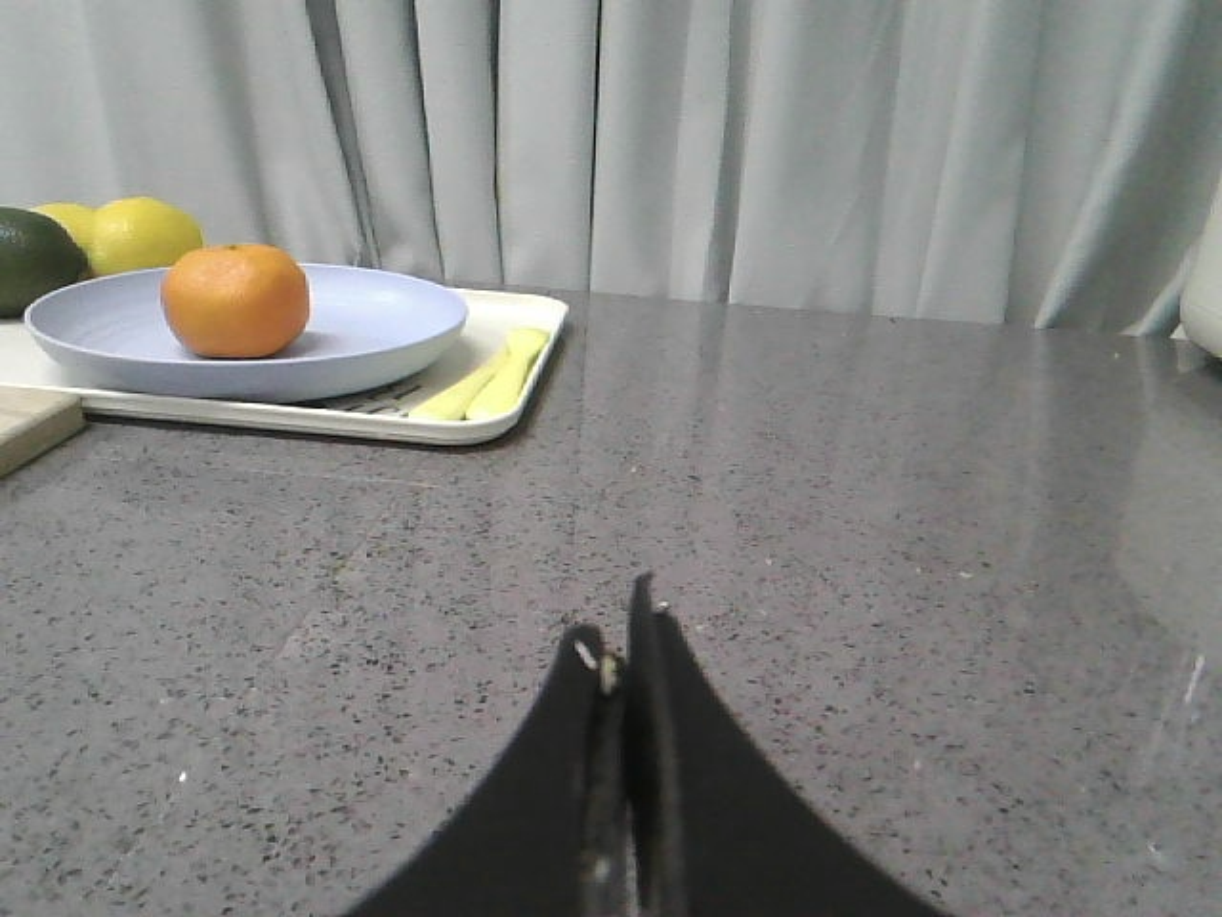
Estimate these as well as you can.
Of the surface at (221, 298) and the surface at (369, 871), the surface at (221, 298) is higher.
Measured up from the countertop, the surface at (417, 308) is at 0.8 inches.
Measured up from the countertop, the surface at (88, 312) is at 0.9 inches.
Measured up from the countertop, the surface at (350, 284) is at 1.0 inches.
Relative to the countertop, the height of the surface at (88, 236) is 2.0 inches.
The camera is 6.8 inches above the countertop.
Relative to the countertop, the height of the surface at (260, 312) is 1.6 inches.
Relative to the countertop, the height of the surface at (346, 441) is 0.0 inches.
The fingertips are 3.9 inches off the countertop.
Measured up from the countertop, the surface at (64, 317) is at 1.1 inches.
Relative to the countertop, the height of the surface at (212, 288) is 2.1 inches.
